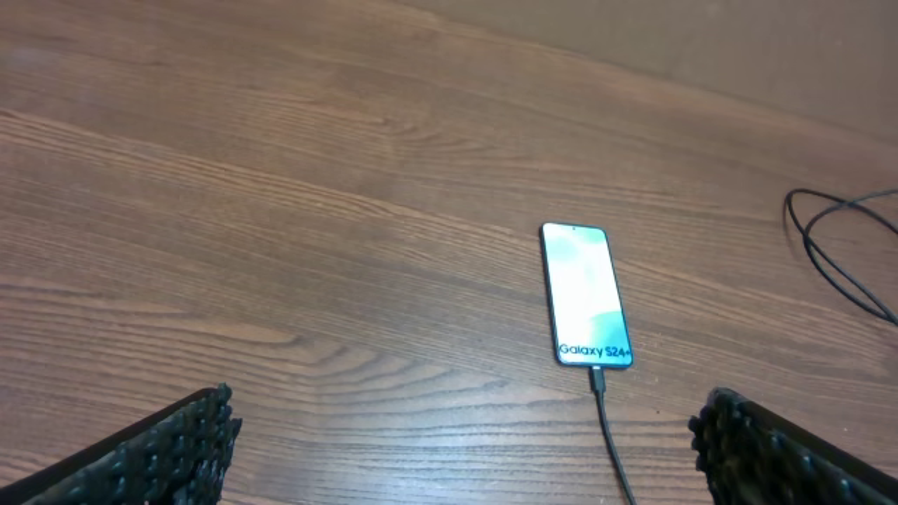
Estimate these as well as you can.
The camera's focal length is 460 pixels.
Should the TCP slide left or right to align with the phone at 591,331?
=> right
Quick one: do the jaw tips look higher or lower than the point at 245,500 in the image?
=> higher
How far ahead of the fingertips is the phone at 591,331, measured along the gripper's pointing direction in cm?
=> 28.5 centimeters
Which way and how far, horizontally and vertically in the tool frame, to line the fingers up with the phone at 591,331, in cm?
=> right: 13.4 centimeters, then down: 18.5 centimeters
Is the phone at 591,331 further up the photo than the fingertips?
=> yes
